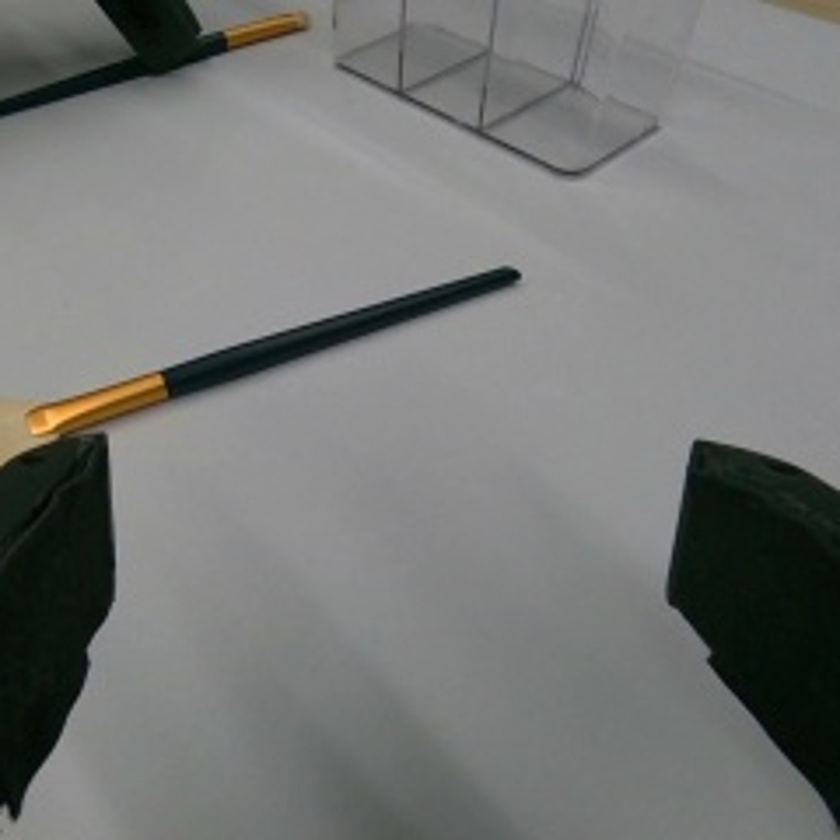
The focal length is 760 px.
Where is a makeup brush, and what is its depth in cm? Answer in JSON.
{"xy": [1, 428], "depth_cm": 19.1}
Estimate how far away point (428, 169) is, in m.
0.272
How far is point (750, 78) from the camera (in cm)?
31.0
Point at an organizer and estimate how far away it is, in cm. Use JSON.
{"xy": [547, 75], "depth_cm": 25.1}
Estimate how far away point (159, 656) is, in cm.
15.8
